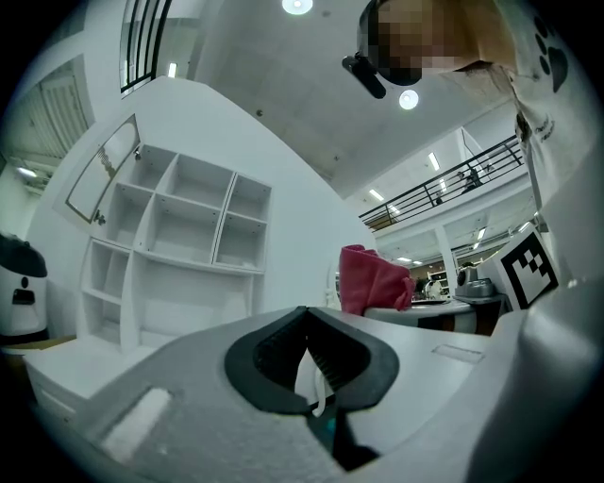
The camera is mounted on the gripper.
What's the distance to the red cloth located at [375, 279] from the camera position in m?
=> About 0.14m
Please determine whether the spot at pixel [429, 268] is closer to the camera than the spot at pixel [420, 214]. Yes or no?
=> No
What's the distance to the spot at pixel [197, 204] from the camera position in m?
=> About 0.66m
the spot at pixel [435, 232] vs the spot at pixel [288, 122], which is further away
=> The spot at pixel [288, 122]
closest to cam between the spot at pixel [189, 263] and the spot at pixel [411, 161]?
=> The spot at pixel [189, 263]
